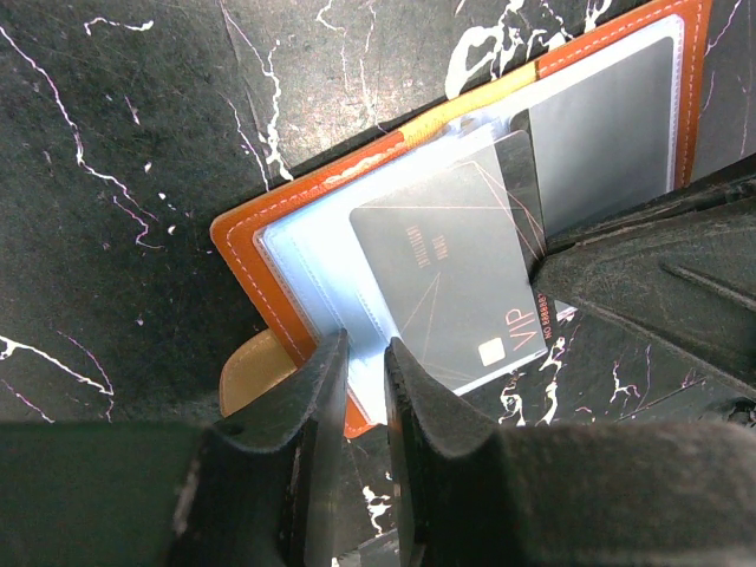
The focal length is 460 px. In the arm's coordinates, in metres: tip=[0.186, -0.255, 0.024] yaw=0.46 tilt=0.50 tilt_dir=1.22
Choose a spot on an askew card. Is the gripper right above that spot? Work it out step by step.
Askew card: pixel (453, 242)
Spot straight below the gripper: (363, 344)
Gap right in the picture ≈ 0.028 m
Gap up in the picture ≈ 0.032 m
Picture right, in the arm's axes = (cos(yaw), sin(yaw)) = (cos(0.46), sin(0.46)) = (0.896, 0.444)
Picture up, in the arm's axes = (-sin(yaw), cos(yaw)) = (-0.444, 0.896)
Move = gap right × picture right + gap up × picture up = 0.028 × (0.896, 0.444) + 0.032 × (-0.444, 0.896) = (0.011, 0.041) m
New position = tip + move = (0.186, -0.255) + (0.011, 0.041) = (0.197, -0.214) m
Length of the move = √(0.011² + 0.041²) = 0.042 m
Lined up (within 0.02 m)? 0.042 ≥ 0.02, so no
